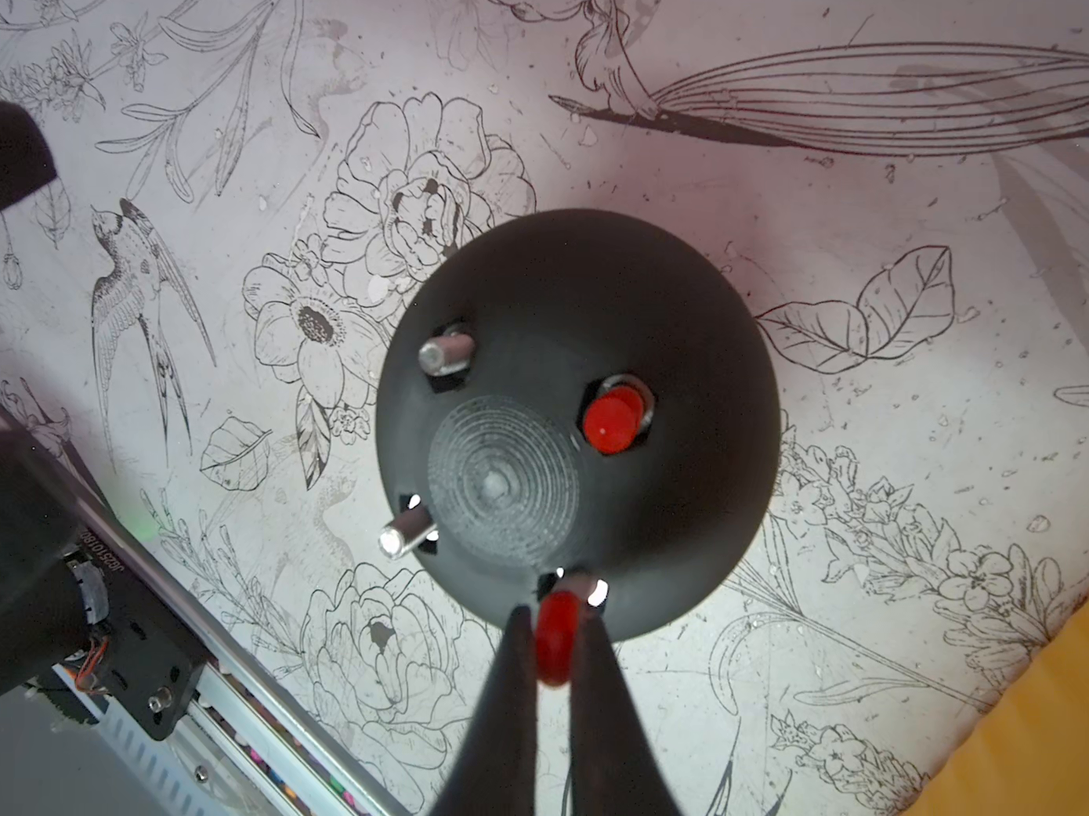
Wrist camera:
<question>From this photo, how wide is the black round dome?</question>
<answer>Maybe 4.0 in.</answer>
